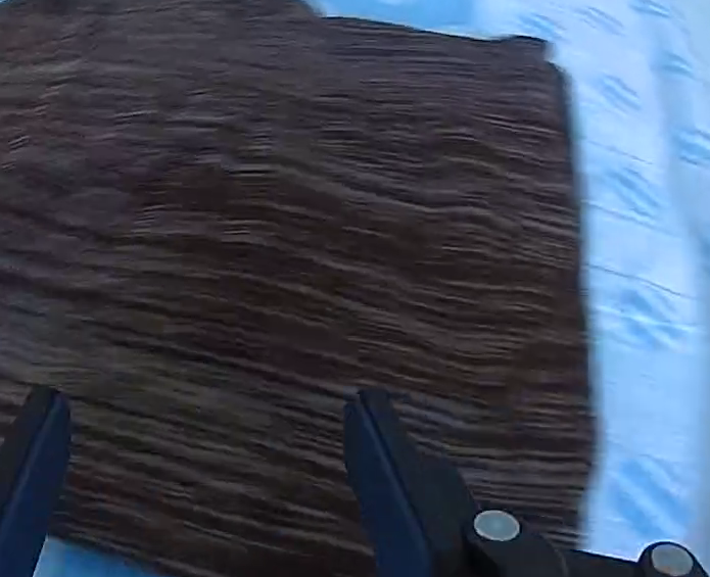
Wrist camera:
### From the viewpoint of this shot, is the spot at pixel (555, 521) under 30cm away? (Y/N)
Y.

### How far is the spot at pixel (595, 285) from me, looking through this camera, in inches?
9.1in.

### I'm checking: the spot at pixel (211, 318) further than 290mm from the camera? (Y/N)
N.

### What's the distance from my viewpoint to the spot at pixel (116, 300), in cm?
18.8cm.

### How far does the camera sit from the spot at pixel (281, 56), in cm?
26.9cm.

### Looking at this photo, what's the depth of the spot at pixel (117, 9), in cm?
30.1cm.

